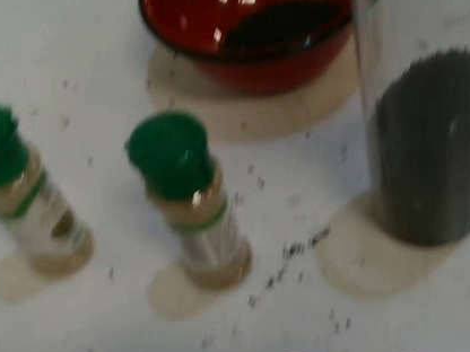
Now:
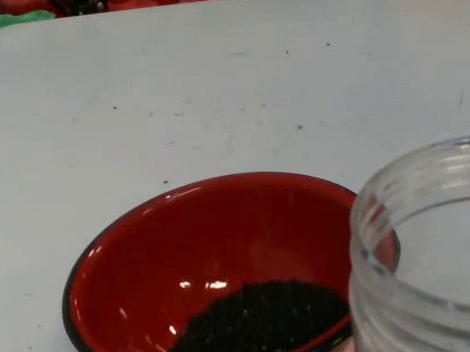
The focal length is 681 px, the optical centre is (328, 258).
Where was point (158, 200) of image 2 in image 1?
out of view
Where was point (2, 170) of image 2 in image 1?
out of view
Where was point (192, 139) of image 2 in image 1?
out of view
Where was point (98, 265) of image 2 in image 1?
out of view
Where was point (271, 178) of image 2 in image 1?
out of view
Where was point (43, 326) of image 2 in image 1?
[113, 40]
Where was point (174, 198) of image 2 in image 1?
out of view
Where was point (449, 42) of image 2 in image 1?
out of view
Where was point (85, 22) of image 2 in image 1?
out of view
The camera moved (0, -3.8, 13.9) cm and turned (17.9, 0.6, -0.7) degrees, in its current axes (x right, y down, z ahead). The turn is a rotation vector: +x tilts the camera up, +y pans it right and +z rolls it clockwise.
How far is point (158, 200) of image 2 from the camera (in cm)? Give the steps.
Match in image 1: out of view, so can't triangulate
Depth ≈ 37.0 cm
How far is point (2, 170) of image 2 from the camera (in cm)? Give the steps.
Match in image 1: out of view, so can't triangulate
Depth ≈ 53.5 cm
